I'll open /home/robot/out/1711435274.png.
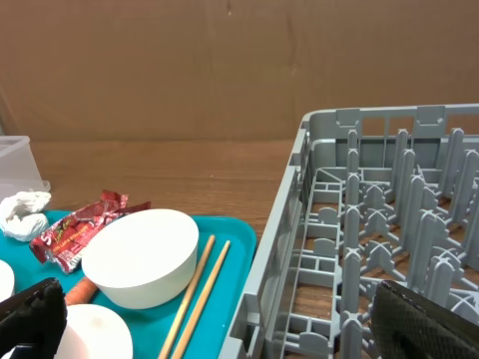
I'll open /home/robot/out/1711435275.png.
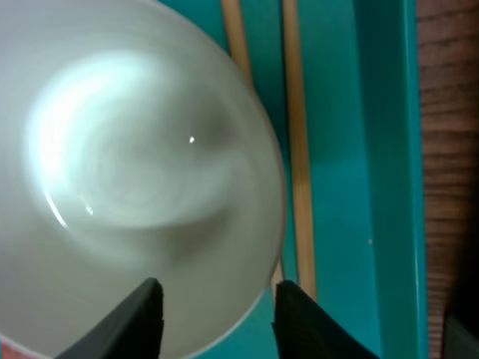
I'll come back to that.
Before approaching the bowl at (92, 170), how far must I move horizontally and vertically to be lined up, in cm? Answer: left by 5.3 / up by 1.8
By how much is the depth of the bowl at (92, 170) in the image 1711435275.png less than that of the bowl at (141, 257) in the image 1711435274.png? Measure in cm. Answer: 19.3
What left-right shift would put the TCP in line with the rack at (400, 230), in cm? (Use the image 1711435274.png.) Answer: right by 19.5
